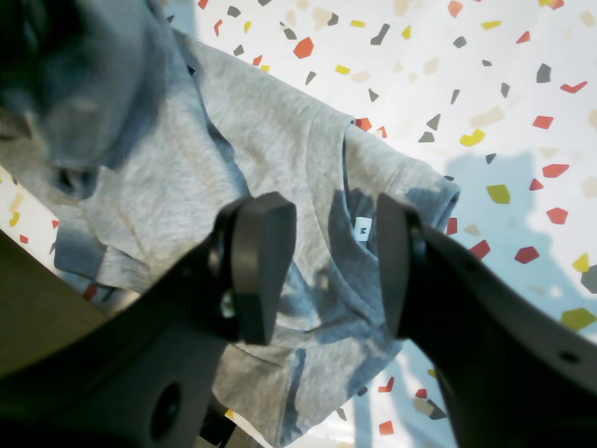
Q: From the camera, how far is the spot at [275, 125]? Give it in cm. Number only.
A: 20.6
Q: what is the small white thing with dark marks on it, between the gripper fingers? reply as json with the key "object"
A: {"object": "fabric tag"}
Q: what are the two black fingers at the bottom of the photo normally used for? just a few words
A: gripping and picking things up
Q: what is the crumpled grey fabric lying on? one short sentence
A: it's lying on a white surface with a colourful speckled pattern.
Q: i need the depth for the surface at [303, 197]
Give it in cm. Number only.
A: 19.6
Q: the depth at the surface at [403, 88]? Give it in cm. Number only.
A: 18.6
